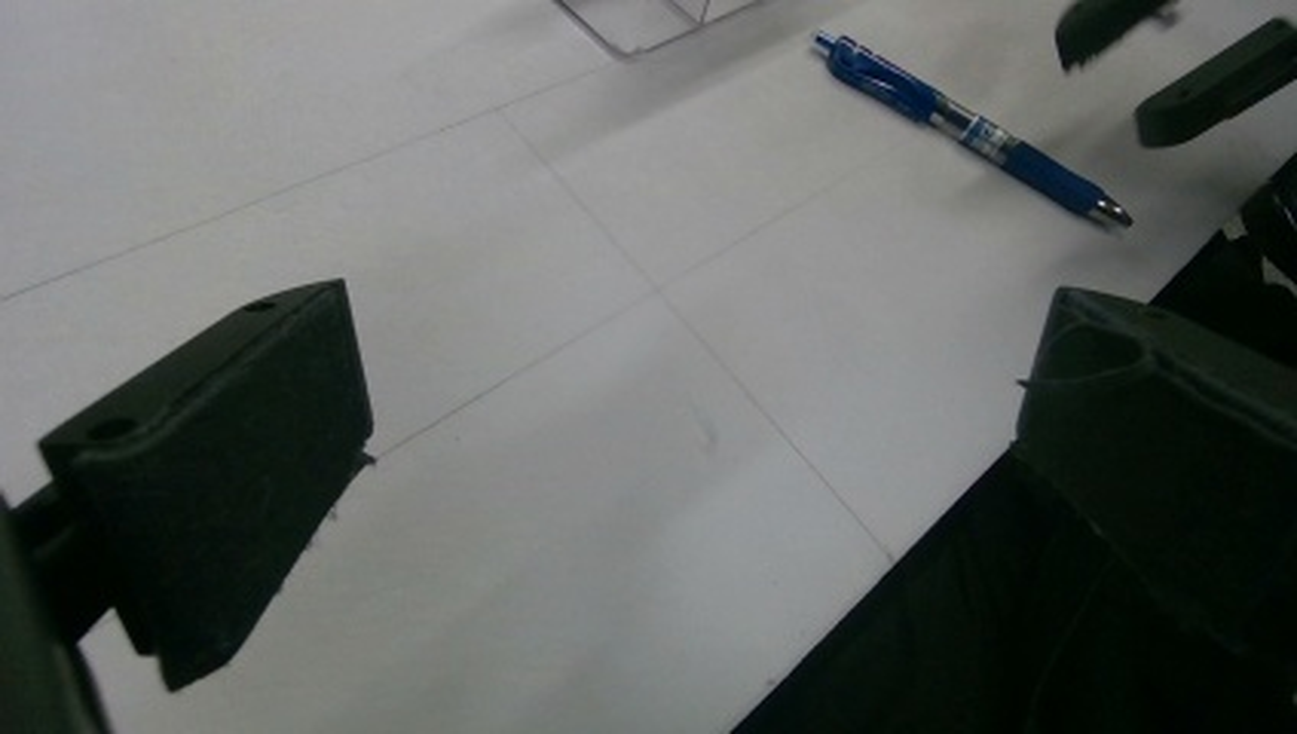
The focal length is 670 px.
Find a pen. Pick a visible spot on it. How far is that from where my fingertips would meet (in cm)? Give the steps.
Where the fingertips would meet: at (677, 338), depth: about 10.8 cm
Pen: at (858, 65), depth: about 27.7 cm
Forward = object depth - fingertip depth = 27.7 - 10.8 = 16.9 cm
Right of the fingertips: about 8.3 cm
Down from the fingertips: about -12.2 cm
Straight-line distance = sqrt(forward^2 + right^2 + down^2) = sqrt(16.9^2 + 8.3^2 + (-12.2)^2) = 22.4 cm
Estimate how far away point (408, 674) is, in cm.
15.2
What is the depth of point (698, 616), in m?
0.170
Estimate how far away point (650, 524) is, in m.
0.179
